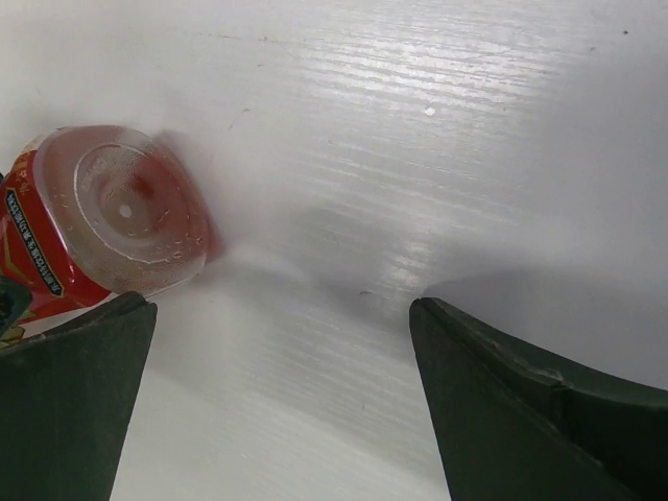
Operator: What's the distance to the spot at pixel (625, 25) from the camera position, in cm? Just the number.
Robot: 12.0
Operator: From the camera, how far is the spot at pixel (523, 110), in cm? Just the number.
Robot: 13.3
Operator: How far off is the spot at pixel (577, 125) from the spot at pixel (373, 39), in cm? Just the number.
Robot: 6.5
Operator: For this image, is the camera closer to the spot at pixel (477, 340) or not, when compared with the spot at pixel (373, 39)?
Robot: yes
Operator: Distance of the spot at pixel (625, 25) relative to the spot at pixel (523, 110), in cm? Just the number.
Robot: 2.9
